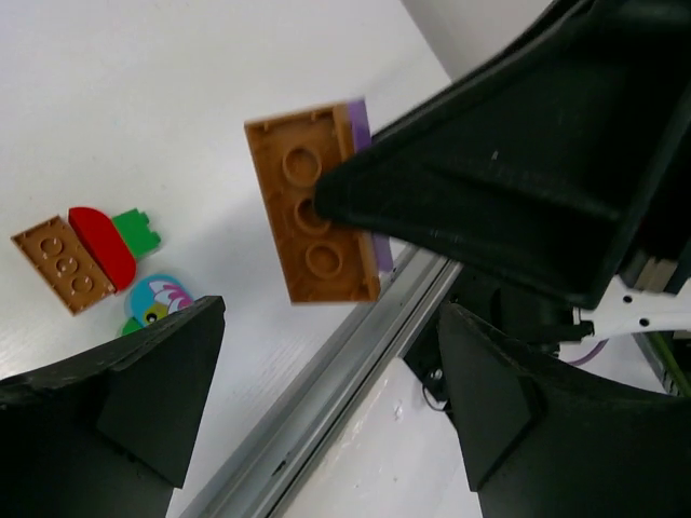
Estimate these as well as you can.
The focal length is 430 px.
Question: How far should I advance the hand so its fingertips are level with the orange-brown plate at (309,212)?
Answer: To be level with the orange-brown plate at (309,212), the gripper must still advance 0.018 m.

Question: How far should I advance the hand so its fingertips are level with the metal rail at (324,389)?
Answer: To be level with the metal rail at (324,389), the gripper must still advance 0.080 m.

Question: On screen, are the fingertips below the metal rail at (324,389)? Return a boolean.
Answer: False.

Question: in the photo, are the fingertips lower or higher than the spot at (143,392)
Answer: The fingertips are higher in the photo.

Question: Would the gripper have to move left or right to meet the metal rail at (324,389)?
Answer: The lateral correction needed for the metal rail at (324,389) is to the left.

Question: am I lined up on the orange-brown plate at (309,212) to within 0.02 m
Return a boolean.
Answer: false

